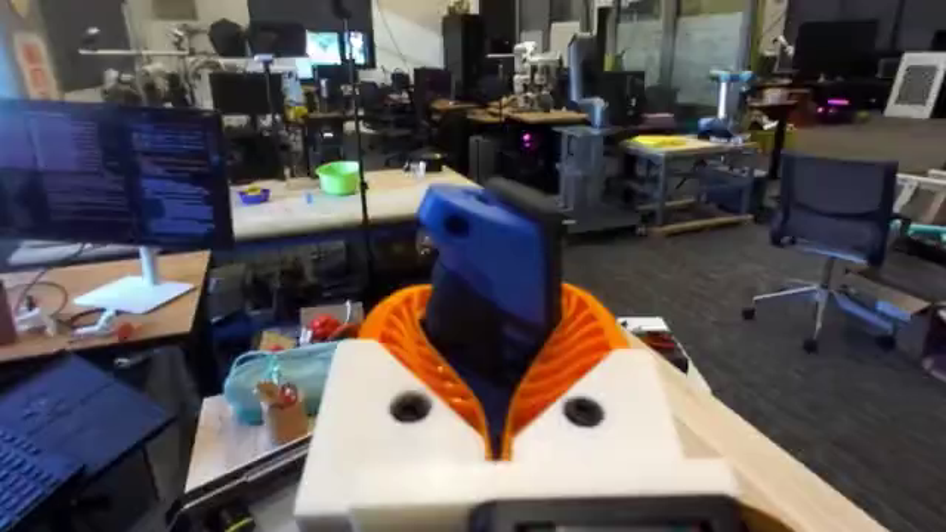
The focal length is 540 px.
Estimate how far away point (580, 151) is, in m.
4.439
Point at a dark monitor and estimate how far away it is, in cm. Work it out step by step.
Pixel: (113, 170)
Opposite edges: (112, 240), (120, 106)
Apparent size = √((120 - 112)² + (240 - 106)²) = 134 px
Actual size ≈ 36.1 cm
Depth = focal length × actual size / apparent size = 540 × 36.1 / 134 = 145.5 cm
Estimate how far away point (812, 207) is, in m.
2.658
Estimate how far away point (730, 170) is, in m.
4.770
